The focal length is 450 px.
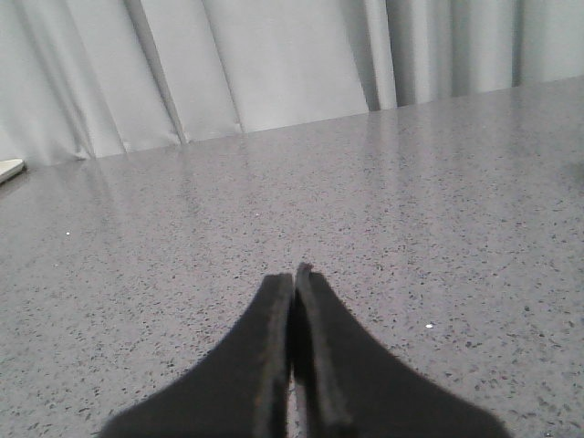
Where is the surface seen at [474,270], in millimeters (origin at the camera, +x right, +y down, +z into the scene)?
(108, 43, 268)

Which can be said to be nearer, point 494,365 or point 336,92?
point 494,365

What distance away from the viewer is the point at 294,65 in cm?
65.2

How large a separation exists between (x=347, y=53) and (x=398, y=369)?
62.6 cm

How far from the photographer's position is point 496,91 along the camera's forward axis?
65.9 cm

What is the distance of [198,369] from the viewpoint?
0.236 feet

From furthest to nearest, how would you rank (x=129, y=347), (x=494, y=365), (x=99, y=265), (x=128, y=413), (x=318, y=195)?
(x=318, y=195)
(x=99, y=265)
(x=129, y=347)
(x=494, y=365)
(x=128, y=413)

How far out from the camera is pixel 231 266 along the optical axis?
31.9 centimetres

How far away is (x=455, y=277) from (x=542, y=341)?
2.42 inches

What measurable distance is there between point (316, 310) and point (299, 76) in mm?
598

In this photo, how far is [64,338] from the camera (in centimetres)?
27.3

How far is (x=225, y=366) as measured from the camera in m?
0.073

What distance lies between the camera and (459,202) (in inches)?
13.87

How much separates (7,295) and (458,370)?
31.8 centimetres

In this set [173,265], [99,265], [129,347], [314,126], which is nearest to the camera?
[129,347]

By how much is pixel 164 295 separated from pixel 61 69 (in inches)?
19.69

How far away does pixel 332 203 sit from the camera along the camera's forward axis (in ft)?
1.284

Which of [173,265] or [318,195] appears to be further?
[318,195]

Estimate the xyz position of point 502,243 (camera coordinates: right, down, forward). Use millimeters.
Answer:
(135, 29, 289)

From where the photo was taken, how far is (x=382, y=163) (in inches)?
18.19

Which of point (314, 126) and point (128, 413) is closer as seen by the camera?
point (128, 413)

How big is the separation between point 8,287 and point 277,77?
1.461 ft

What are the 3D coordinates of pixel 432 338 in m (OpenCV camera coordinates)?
(0.069, 0.069, 0.222)
